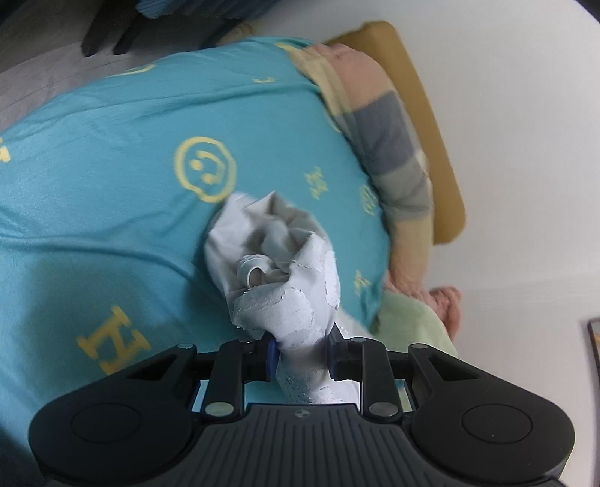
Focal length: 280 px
**Question:** Estimate the camera's range to the teal blanket seen at (112, 187). Reply in plain English.
**Answer:** I'd say 17.5 cm.

**Question:** Which is the far one, the point at (129, 135) or the tan headboard? Reply in plain English.
**Answer:** The tan headboard, by depth.

**Question:** Find the depth of the point at (298, 158). Reply in plain English.
**Answer:** Maybe 38.7 cm.

